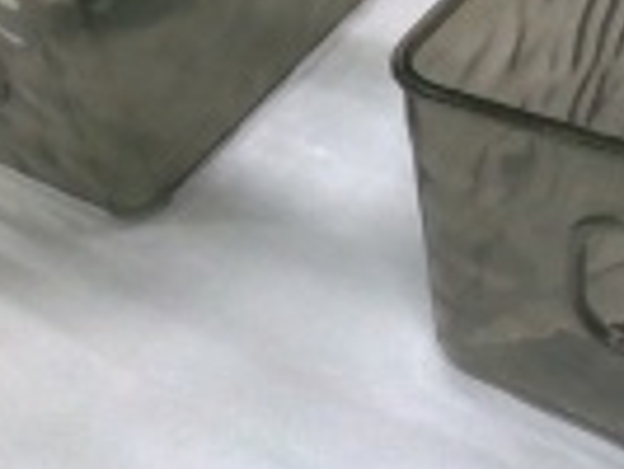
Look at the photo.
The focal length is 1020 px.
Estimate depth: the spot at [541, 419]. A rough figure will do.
206 millimetres
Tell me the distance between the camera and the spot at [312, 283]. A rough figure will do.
241 millimetres
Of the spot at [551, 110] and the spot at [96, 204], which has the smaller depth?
the spot at [551, 110]
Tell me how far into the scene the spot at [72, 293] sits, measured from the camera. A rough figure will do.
252 millimetres
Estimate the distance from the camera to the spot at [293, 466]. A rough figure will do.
209 millimetres
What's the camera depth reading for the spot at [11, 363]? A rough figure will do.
240 millimetres
